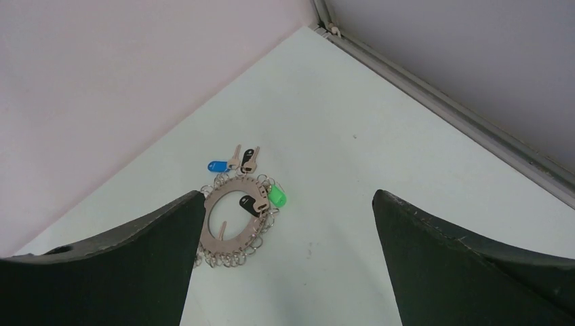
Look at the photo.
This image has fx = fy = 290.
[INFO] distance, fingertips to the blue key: 405 millimetres
